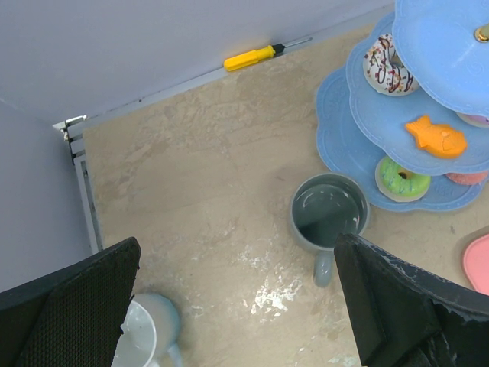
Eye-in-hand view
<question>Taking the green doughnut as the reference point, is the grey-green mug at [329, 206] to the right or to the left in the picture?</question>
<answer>left</answer>
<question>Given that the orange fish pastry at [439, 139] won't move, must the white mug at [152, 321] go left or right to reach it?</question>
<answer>right</answer>
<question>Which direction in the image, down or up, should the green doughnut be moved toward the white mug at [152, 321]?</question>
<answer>down</answer>
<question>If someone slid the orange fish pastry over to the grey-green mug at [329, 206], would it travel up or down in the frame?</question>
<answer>down</answer>
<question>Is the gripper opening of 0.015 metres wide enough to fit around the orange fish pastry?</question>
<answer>no</answer>
